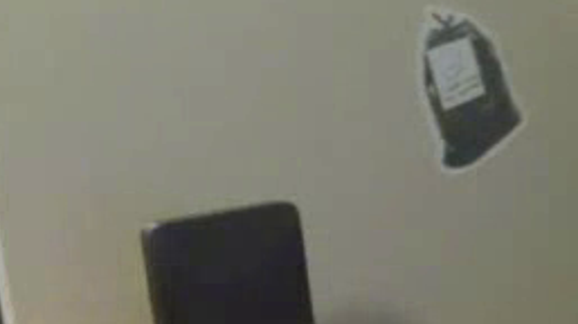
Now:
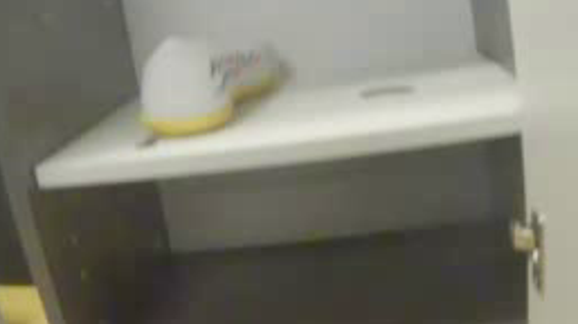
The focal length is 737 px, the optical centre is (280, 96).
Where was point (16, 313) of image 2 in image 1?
out of view
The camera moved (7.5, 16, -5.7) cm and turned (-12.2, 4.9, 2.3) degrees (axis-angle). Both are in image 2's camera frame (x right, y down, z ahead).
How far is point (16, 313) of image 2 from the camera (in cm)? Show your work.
Same point in image 1: out of view, so can't triangulate
Estimated depth ≈ 91.9 cm
